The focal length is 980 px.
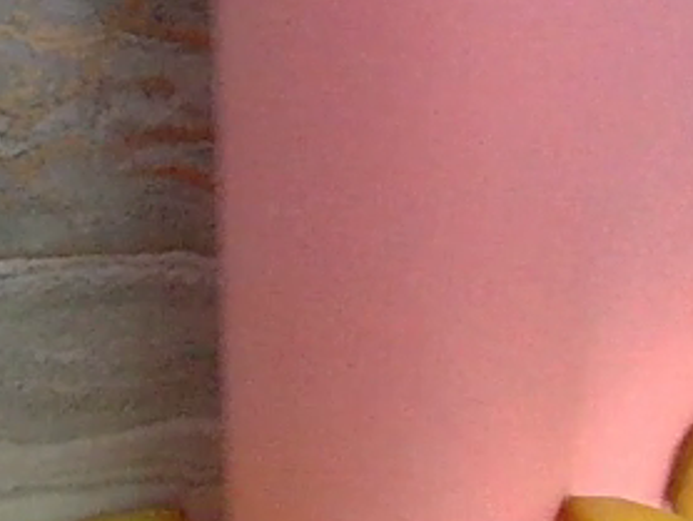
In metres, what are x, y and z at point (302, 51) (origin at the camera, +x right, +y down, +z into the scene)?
(-0.004, -0.017, 0.078)

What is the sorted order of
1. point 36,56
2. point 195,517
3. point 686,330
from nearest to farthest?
point 36,56, point 195,517, point 686,330

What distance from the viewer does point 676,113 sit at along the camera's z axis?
0.107m

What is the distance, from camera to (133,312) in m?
0.084

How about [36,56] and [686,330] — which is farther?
[686,330]

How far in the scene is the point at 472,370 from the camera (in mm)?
94

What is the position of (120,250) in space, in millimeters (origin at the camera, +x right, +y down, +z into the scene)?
(-19, -1, 82)

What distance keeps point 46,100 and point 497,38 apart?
3.9cm

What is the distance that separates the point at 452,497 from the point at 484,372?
0.012 m

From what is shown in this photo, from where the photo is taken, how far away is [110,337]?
0.275 feet

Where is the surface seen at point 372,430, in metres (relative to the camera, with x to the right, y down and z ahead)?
(0.002, 0.015, 0.090)

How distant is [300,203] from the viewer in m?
0.082

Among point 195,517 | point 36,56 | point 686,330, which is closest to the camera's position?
point 36,56

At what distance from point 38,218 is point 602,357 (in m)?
0.063

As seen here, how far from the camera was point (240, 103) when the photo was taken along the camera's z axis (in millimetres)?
79

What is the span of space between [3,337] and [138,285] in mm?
12

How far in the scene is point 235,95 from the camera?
7.9 centimetres

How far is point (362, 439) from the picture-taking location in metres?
0.090

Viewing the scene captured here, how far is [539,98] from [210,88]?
31mm

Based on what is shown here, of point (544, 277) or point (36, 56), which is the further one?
point (544, 277)

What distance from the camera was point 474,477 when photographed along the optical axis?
9.6 centimetres

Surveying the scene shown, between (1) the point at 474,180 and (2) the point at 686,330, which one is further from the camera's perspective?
(2) the point at 686,330

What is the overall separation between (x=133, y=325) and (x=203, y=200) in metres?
0.012
